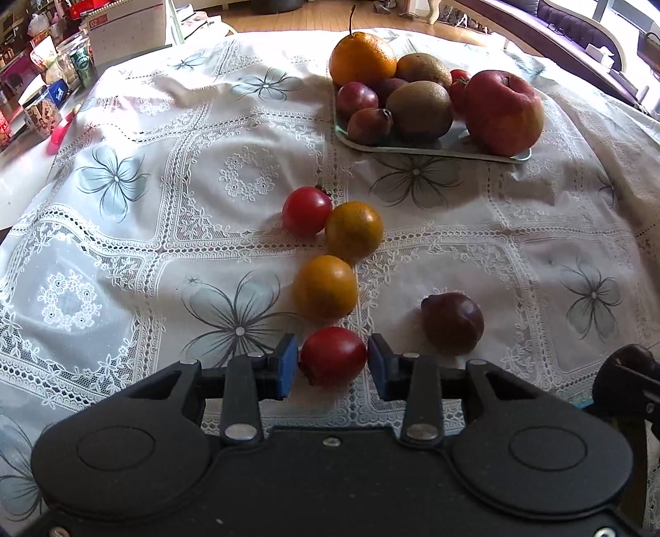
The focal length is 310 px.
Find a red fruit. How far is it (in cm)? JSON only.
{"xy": [333, 355], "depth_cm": 15.6}
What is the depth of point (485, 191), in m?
0.239
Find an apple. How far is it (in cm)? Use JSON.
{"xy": [505, 114], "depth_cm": 19.1}
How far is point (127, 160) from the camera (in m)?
0.230
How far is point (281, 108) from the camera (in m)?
0.247
